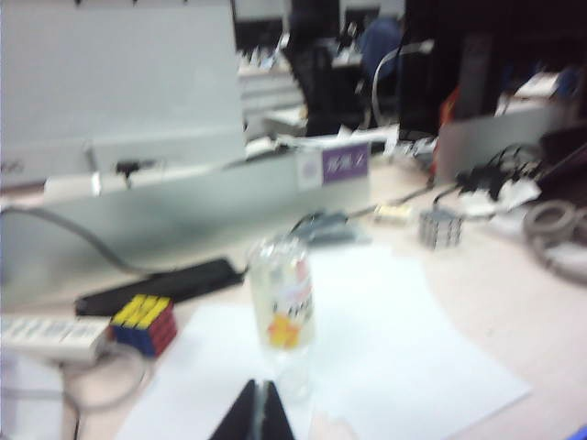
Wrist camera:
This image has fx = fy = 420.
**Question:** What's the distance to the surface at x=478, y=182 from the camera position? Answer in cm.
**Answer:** about 101.6 cm

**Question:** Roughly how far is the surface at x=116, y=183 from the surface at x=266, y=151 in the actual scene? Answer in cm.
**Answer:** about 39.4 cm

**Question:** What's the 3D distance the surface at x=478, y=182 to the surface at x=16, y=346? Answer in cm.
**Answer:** about 96.5 cm

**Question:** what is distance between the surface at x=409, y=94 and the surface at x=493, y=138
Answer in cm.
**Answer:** about 25.0 cm

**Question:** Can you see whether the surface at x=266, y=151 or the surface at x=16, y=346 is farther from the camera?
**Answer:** the surface at x=266, y=151

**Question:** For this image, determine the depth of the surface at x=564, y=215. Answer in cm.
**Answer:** about 76.1 cm

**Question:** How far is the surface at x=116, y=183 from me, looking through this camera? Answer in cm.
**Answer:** about 81.8 cm

